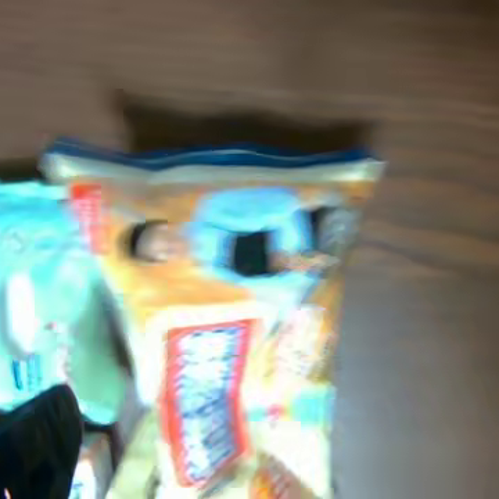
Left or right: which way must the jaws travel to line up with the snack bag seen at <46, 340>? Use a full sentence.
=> Aligning the TCP with the snack bag seen at <46, 340> requires a shift to the left.
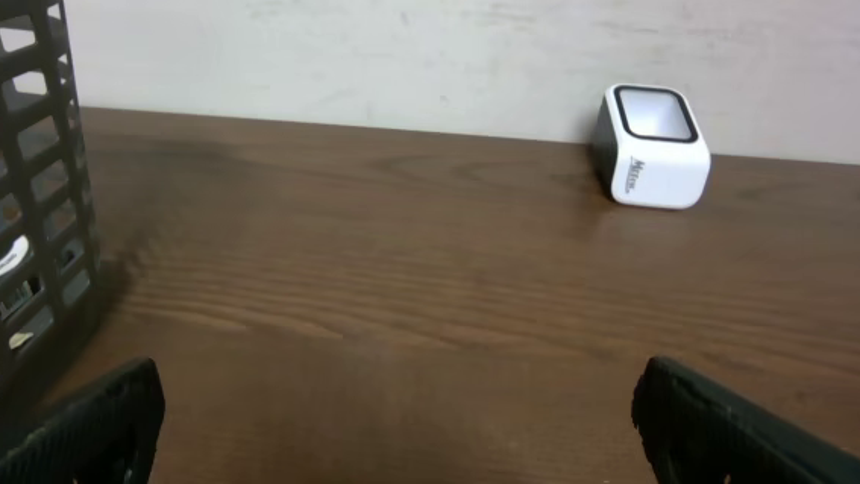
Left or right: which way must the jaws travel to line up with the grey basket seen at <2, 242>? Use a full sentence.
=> Aligning the TCP with the grey basket seen at <2, 242> requires a shift to the left.
